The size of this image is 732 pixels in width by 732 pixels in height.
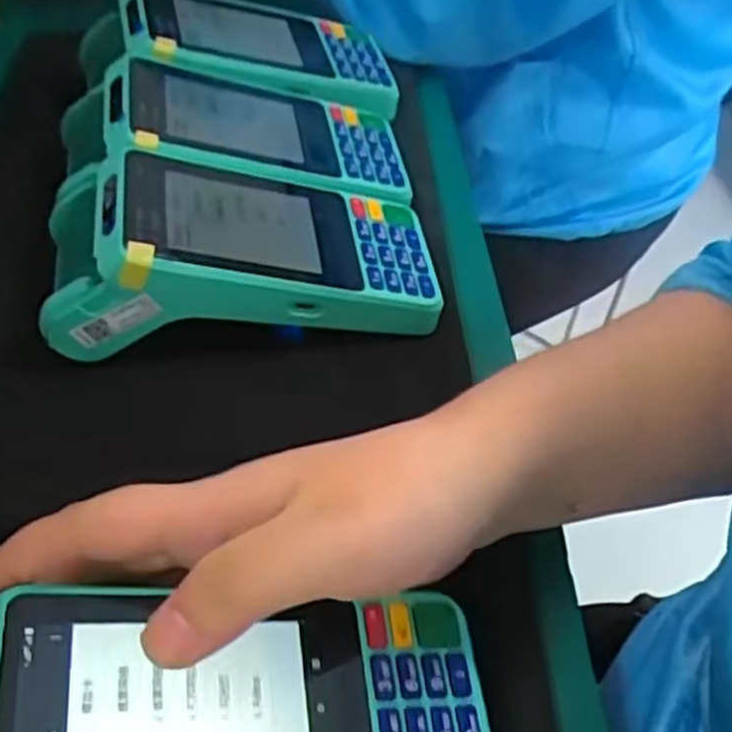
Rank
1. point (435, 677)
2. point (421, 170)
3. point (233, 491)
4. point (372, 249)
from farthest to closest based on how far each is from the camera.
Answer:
point (421, 170) → point (372, 249) → point (435, 677) → point (233, 491)

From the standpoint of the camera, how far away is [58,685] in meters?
0.200

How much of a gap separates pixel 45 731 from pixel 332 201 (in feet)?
0.866

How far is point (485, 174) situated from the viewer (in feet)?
2.219

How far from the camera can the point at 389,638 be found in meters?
0.238

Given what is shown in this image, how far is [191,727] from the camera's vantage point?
20.5 cm

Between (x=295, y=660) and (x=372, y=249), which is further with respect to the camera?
(x=372, y=249)

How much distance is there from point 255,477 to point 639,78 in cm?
56.0

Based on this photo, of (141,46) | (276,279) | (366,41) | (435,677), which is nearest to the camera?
(435,677)

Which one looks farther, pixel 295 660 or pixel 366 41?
pixel 366 41

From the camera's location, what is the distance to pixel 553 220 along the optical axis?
0.729 metres

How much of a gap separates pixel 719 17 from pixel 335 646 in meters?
0.606

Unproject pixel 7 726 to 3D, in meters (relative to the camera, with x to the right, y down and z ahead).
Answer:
(-0.090, 0.091, 0.190)

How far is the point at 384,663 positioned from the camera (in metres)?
0.232

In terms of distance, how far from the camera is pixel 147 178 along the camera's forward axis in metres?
0.346

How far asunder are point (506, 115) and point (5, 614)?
554mm

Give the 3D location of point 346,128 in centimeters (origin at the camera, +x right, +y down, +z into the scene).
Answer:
(-1.1, -12.2, 42.6)

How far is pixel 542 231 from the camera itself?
734mm

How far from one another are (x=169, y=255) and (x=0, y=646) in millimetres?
165

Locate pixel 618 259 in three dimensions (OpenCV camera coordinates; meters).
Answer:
(0.247, -0.103, 0.801)

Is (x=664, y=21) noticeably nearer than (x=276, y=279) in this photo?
No

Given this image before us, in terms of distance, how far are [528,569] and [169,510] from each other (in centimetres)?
13.3

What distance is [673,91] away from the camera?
66.4 centimetres
